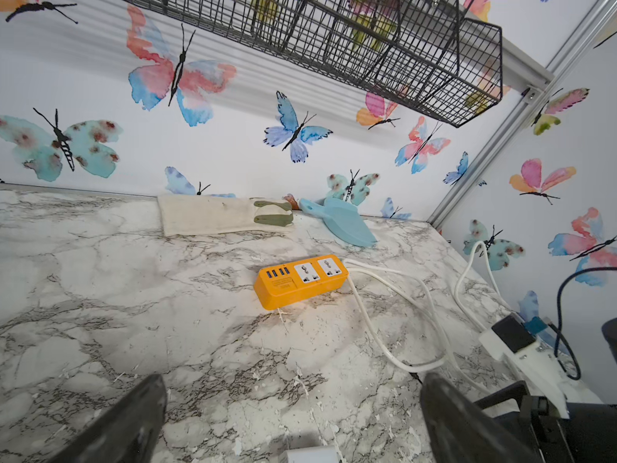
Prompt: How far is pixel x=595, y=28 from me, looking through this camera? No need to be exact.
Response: roughly 58 centimeters

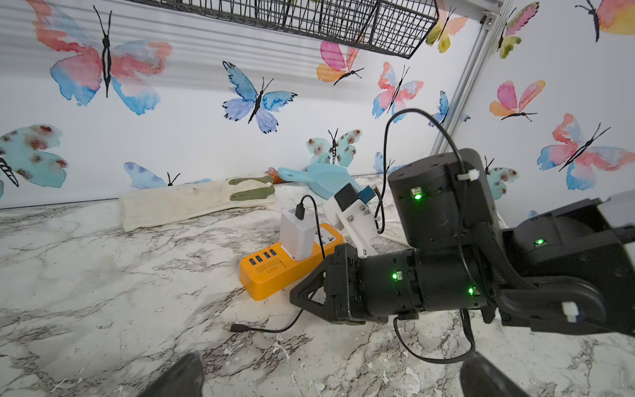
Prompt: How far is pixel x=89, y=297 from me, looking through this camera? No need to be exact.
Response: roughly 30 centimeters

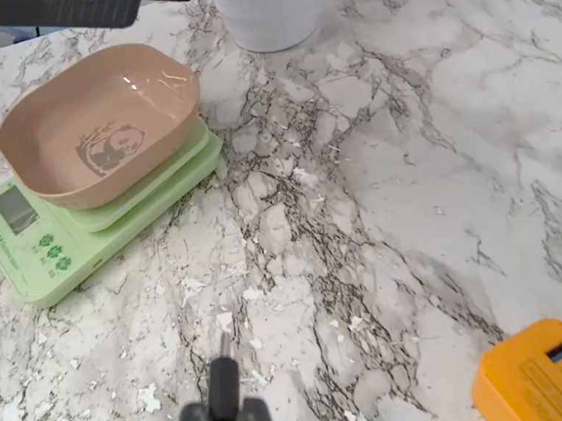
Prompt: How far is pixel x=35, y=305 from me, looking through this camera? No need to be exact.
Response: roughly 32 centimeters

